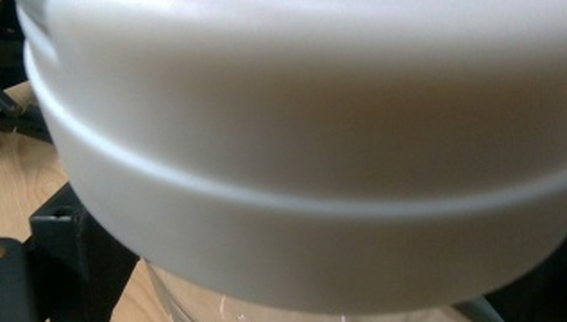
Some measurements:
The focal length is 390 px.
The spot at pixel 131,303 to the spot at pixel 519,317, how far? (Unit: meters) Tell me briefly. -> Just about 0.178 m.
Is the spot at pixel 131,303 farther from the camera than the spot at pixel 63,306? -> Yep.
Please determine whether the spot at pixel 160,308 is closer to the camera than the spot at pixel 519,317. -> Nope.
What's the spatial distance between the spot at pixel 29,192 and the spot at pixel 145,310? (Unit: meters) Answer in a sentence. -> The distance is about 0.139 m.
